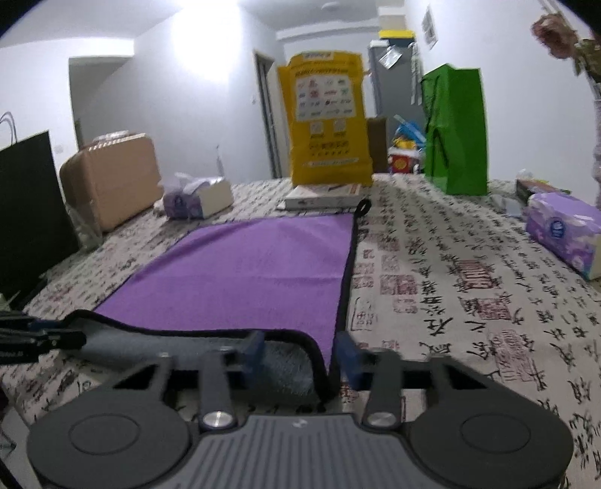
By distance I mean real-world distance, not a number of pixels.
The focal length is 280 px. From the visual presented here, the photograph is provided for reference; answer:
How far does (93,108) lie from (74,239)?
4.074 metres

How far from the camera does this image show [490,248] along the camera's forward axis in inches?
11.29

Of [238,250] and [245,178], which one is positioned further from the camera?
[245,178]

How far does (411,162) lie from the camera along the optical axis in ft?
5.918

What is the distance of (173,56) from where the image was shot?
2.274m

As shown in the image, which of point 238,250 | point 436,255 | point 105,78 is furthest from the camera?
point 105,78

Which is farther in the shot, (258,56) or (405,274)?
(258,56)

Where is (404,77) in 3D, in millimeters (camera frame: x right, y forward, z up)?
(1094, 2309, 2067)

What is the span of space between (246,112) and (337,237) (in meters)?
3.154

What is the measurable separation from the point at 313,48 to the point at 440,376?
5.229 metres

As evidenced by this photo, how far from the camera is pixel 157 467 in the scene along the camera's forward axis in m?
0.037

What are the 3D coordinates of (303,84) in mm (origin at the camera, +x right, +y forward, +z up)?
(3, 464, 370)

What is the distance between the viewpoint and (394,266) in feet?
0.927

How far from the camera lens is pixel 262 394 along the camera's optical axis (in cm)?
15.6

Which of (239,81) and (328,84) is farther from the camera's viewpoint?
(239,81)

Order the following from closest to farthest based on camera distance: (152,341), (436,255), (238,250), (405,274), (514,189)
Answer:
(152,341) < (405,274) < (436,255) < (238,250) < (514,189)

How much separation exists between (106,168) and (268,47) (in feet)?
13.314

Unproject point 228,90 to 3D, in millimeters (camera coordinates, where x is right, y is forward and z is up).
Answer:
(-768, 2424, 1903)

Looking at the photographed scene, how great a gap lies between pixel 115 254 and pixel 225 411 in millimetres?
524

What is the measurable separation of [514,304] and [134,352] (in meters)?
0.307

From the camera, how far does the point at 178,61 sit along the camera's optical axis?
230.7cm

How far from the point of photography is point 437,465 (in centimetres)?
3.9

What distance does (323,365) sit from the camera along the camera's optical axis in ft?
0.492
